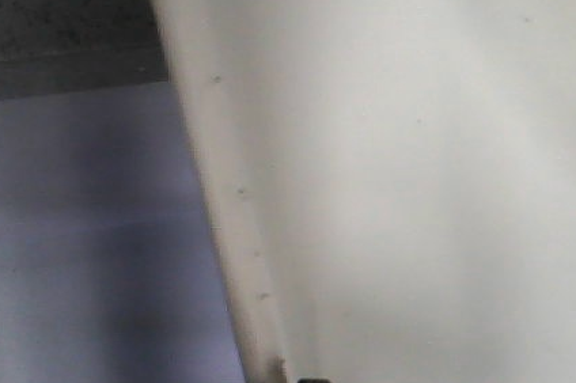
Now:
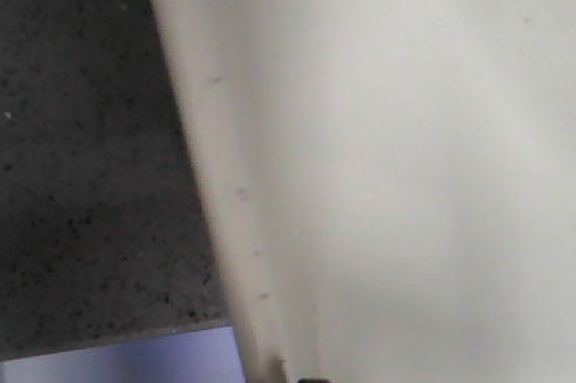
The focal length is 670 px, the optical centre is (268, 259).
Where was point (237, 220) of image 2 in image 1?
moved
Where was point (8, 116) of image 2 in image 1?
out of view
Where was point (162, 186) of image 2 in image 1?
out of view
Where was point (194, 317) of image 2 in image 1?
[75, 40]
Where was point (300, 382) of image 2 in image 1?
on the gripper
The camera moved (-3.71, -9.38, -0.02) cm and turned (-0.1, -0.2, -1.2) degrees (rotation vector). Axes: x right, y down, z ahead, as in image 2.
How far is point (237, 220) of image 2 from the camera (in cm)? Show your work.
Match in image 1: it moved, so can't triangulate
Depth by eye ≈ 14.1 cm
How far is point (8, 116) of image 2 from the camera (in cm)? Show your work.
Match in image 1: out of view, so can't triangulate
Depth by eye ≈ 22.4 cm
